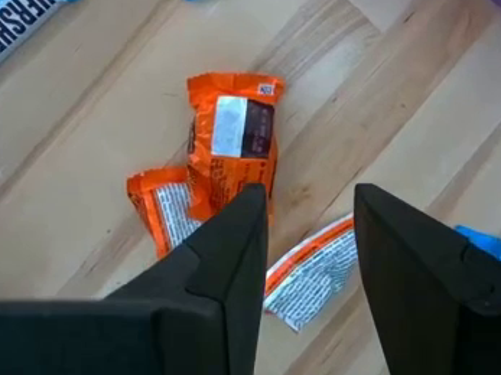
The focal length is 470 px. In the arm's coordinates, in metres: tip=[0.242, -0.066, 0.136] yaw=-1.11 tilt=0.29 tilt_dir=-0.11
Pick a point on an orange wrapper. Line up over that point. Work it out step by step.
Orange wrapper: pixel (231, 97)
Where the gripper would land: (251, 134)
Error right in the image: about -0.009 m
Error up in the image: about 0.018 m
Image right, in the arm's axes = (cos(yaw), sin(yaw)) = (cos(-1.11), sin(-1.11)) = (0.445, -0.896)
Image up, in the arm's axes = (-sin(yaw), cos(yaw)) = (0.896, 0.445)
Move = error right * image right + error up * image up = -0.009 * (0.445, -0.896) + 0.018 * (0.896, 0.445) = (0.012, 0.016) m
Goal = tip + move = (0.242, -0.066) + (0.012, 0.016) = (0.254, -0.050) m
Length of the move = sqrt(0.012^2 + 0.016^2) = 0.02000 m
Lined up before the move (within 0.02 m)? 0.02000 >= 0.02, so no
